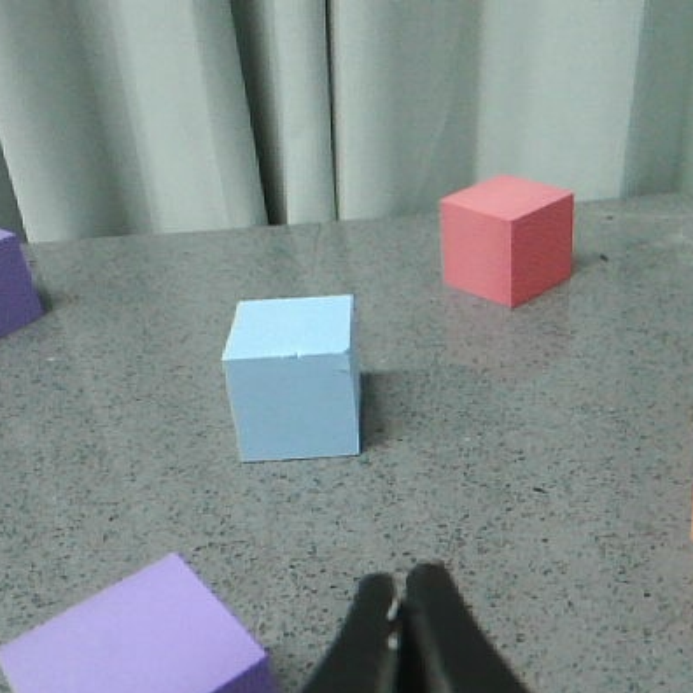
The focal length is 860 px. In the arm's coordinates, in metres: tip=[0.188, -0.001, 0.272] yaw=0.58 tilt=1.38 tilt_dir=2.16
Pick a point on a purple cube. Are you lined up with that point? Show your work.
Purple cube: pixel (144, 686)
Spot straight below the gripper: below the picture
Gap right in the picture: about -0.086 m
Gap up in the picture: about 0.084 m
Picture right, in the arm's axes = (cos(yaw), sin(yaw)) = (cos(0.58), sin(0.58)) = (0.836, 0.548)
Picture up, in the arm's axes = (-sin(yaw), cos(yaw)) = (-0.548, 0.836)
Move = gap right * picture right + gap up * picture up = -0.086 * (0.836, 0.548) + 0.084 * (-0.548, 0.836) = (-0.118, 0.023) m
New position = tip + move = (0.188, -0.001) + (-0.118, 0.023) = (0.070, 0.022) m
Distance to move = sqrt((-0.118)^2 + 0.023^2) = 0.120 m
Lined up (within 0.02 m)? 0.120 >= 0.02, so no
